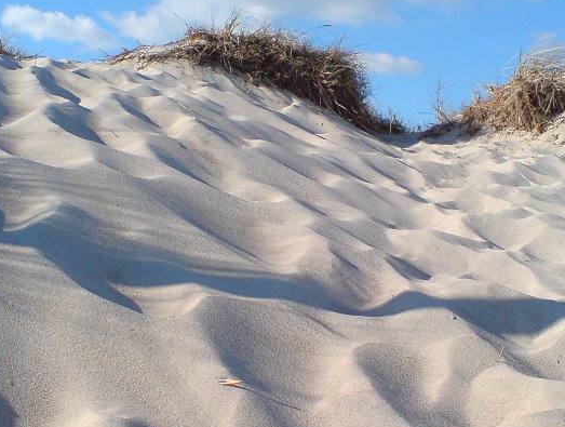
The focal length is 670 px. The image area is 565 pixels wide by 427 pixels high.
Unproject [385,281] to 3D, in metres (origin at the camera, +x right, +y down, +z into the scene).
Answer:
(0.40, 0.26, 2.60)

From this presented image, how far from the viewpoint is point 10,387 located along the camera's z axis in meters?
1.65

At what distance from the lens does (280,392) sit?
1.85 meters

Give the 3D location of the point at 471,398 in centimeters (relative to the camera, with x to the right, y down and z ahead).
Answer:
(56, 54, 197)

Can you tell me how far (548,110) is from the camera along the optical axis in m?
6.24

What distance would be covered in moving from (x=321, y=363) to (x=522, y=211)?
2.35 m

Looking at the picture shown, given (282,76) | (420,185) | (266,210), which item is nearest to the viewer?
(266,210)

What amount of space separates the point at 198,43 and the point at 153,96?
197cm

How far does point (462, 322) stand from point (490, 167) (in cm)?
305

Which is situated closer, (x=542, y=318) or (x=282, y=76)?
(x=542, y=318)

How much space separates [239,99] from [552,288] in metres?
3.39

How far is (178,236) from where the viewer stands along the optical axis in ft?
8.18

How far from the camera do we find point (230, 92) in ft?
19.3

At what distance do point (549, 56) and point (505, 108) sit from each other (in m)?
0.61

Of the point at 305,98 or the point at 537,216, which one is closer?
the point at 537,216

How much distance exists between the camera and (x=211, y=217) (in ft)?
9.13

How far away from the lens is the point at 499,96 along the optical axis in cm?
659

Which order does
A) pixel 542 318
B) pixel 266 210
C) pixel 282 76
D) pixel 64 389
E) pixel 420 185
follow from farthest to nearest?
1. pixel 282 76
2. pixel 420 185
3. pixel 266 210
4. pixel 542 318
5. pixel 64 389

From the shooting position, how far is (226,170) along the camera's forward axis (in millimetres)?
3536

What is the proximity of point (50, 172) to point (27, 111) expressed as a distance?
1174mm

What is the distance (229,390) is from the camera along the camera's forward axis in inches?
69.7

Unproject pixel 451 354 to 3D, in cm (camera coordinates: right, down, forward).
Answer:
(54, 45, 214)

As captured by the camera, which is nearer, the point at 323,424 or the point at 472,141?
the point at 323,424
